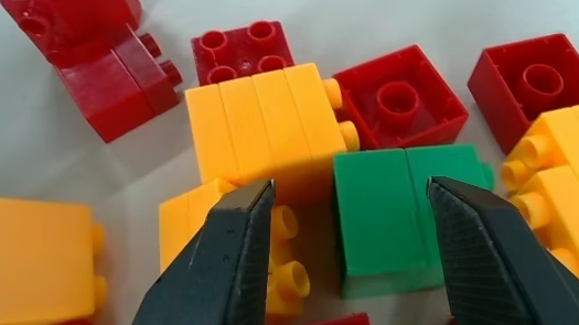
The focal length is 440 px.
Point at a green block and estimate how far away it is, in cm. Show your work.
Position in the image: (404, 218)
Edges: (410, 149), (422, 290)
Size in the image = √((422 − 410)² + (290 − 149)²) = 142 px
Real size ≈ 3.6 cm
Distance = focal length × real size ÷ size in the image = 440 × 3.6 ÷ 142 = 11.2 cm
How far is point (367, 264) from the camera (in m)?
0.096
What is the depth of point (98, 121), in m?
0.131
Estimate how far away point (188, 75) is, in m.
0.152
